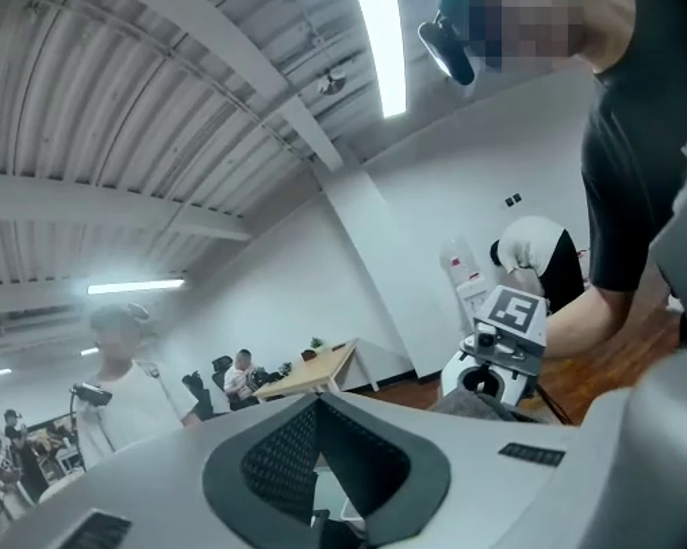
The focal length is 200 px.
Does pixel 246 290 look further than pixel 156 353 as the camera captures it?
No

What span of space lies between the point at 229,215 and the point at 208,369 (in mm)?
2907

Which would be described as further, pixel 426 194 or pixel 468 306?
pixel 426 194

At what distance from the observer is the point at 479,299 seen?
5.952ft

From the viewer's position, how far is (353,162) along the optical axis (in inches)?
90.10

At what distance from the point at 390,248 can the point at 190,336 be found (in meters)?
3.941

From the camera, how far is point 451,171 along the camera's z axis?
212.0cm

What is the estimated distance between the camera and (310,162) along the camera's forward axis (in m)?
2.392

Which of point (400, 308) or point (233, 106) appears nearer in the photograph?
point (233, 106)

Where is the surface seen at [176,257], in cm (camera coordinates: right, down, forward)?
(-266.4, -31.4, 265.5)

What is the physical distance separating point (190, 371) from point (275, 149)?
439.3cm

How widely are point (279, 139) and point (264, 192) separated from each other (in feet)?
2.929

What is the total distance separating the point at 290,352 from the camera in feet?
9.098

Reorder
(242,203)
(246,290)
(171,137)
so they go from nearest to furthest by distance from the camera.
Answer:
1. (171,137)
2. (242,203)
3. (246,290)

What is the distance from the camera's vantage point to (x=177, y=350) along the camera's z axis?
335.3 centimetres

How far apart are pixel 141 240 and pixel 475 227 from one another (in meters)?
3.925

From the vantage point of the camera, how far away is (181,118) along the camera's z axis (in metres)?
1.068

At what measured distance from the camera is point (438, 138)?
83.93 inches

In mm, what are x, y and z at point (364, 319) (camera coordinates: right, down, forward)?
(271, 572, 2547)

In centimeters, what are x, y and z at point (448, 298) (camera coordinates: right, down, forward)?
(113.2, 24.2, 210.0)

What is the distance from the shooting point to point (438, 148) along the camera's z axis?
2.139 m

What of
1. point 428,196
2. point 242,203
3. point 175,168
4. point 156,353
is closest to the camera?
point 175,168

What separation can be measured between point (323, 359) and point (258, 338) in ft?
4.160
